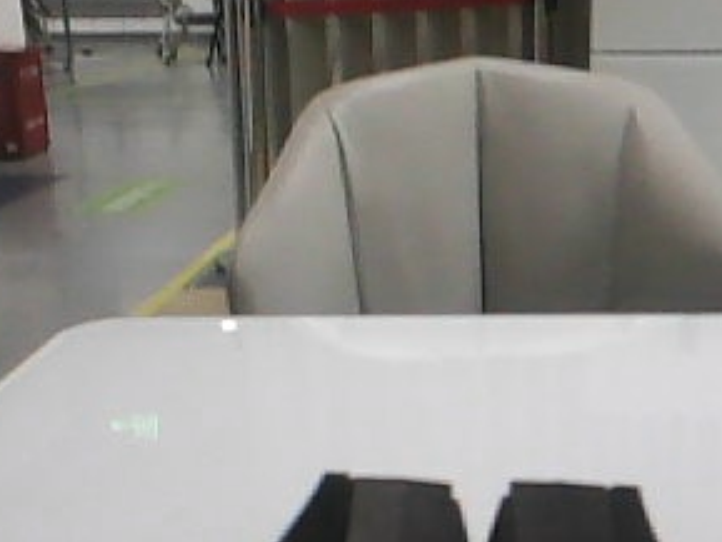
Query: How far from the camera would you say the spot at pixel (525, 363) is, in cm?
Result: 81
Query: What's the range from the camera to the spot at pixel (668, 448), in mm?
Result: 662
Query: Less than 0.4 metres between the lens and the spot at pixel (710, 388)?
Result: no
